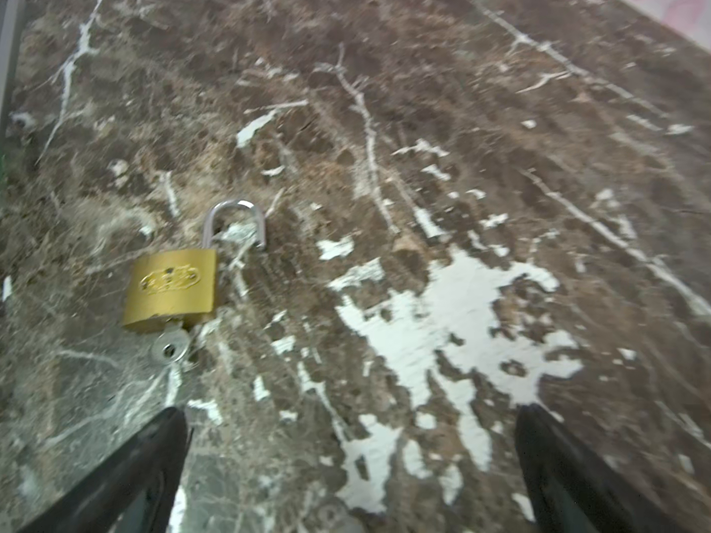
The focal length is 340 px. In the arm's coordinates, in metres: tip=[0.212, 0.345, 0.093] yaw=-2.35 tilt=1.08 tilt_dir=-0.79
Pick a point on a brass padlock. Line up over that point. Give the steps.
Brass padlock: at (173, 277)
Where the gripper would land: (341, 452)
Error right in the picture ~ -0.096 m
Error up in the picture ~ 0.079 m
Picture right, in the arm's axes = (cos(yaw), sin(yaw)) = (cos(-2.35), sin(-2.35)) = (-0.703, -0.711)
Picture up, in the arm's axes = (-sin(yaw), cos(yaw)) = (0.711, -0.703)
Move = error right * picture right + error up * picture up = -0.096 * (-0.703, -0.711) + 0.079 * (0.711, -0.703) = (0.124, 0.013) m
Target = tip + move = (0.212, 0.345) + (0.124, 0.013) = (0.336, 0.358) m
Distance to move = sqrt(0.124**2 + 0.013**2) = 0.125 m
Lined up already (within 0.02 m)? 0.125 >= 0.02, so no
